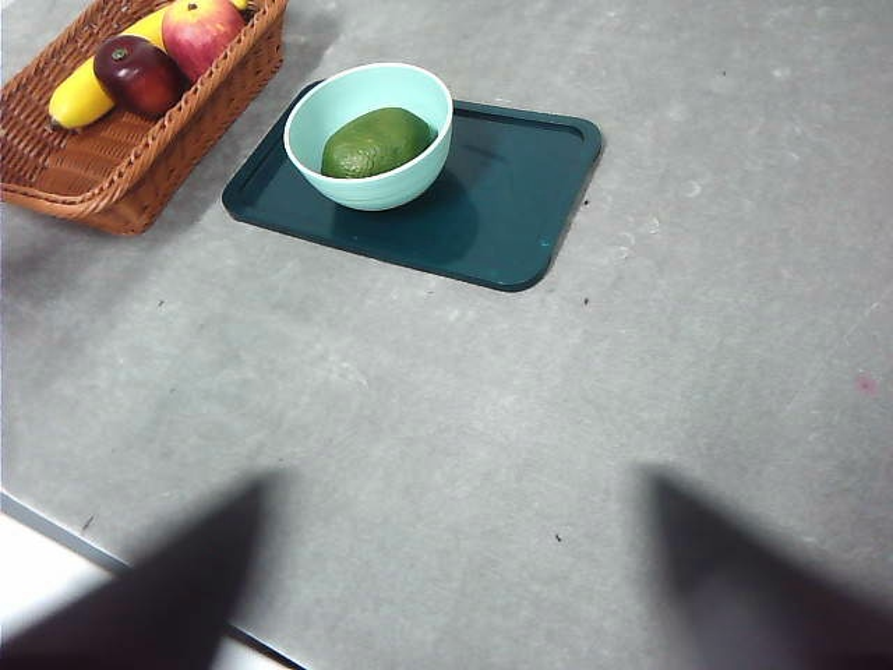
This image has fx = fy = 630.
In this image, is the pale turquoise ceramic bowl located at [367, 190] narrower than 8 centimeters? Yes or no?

No.

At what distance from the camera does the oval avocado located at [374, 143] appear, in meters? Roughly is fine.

Approximately 0.44 meters.

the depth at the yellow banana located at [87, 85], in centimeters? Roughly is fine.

Approximately 53 centimeters.

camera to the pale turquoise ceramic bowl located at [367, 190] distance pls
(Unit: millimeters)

Approximately 412 millimeters.

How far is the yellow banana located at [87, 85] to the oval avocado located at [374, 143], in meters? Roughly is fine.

Approximately 0.28 meters.

